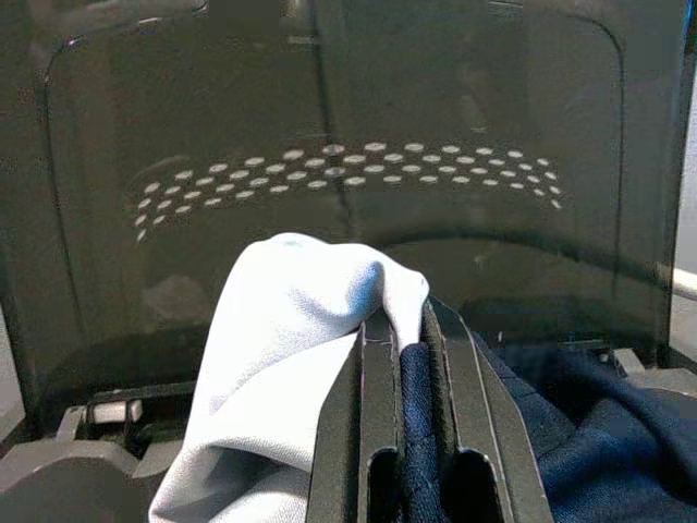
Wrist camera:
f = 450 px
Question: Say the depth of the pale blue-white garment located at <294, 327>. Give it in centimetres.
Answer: about 10.7 centimetres

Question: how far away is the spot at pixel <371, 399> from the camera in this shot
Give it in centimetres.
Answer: about 7.1 centimetres

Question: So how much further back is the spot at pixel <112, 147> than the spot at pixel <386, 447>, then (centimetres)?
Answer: about 19.1 centimetres

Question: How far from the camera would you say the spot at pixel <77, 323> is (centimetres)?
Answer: about 27.3 centimetres

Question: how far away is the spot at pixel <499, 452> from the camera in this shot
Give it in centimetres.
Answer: about 6.3 centimetres

